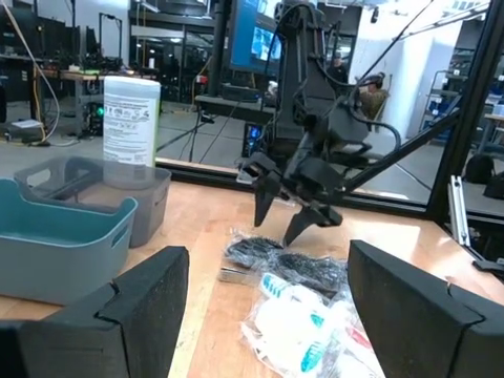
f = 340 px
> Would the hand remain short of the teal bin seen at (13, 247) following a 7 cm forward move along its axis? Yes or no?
Yes.
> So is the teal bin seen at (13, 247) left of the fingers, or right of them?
left
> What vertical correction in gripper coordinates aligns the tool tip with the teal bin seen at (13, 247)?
Down 9.6 cm.
